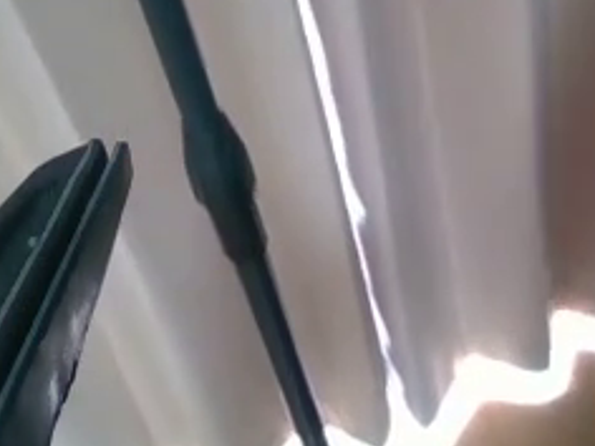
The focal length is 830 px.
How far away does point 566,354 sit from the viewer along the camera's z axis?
3.865 ft

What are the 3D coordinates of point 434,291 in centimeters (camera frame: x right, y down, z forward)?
(17.7, 8.5, 103.4)

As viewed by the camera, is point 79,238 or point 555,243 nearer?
point 79,238

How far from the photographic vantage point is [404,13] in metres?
0.75

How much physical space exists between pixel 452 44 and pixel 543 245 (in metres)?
0.36

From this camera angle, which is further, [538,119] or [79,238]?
[538,119]

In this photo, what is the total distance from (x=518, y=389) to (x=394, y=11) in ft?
2.11

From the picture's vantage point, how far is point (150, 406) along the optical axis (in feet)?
3.45

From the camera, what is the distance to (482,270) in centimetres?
103.2

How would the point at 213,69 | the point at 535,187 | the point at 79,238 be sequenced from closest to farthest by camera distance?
the point at 79,238
the point at 213,69
the point at 535,187

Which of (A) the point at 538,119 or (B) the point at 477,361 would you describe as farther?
(B) the point at 477,361

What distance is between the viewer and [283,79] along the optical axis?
2.516ft

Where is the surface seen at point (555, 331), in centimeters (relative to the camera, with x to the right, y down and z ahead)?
(37.9, 15.7, 117.3)

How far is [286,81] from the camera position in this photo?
0.77 metres

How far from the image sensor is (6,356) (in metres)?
0.13

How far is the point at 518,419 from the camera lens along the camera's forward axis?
1.13 meters

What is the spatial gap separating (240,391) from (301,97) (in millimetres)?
450

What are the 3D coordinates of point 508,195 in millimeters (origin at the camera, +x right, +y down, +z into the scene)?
(250, -33, 949)

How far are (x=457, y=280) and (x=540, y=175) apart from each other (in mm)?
181

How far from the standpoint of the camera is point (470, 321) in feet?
3.60

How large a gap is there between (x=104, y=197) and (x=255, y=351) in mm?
854

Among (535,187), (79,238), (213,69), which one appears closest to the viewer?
(79,238)

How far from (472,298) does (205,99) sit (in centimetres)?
67.0
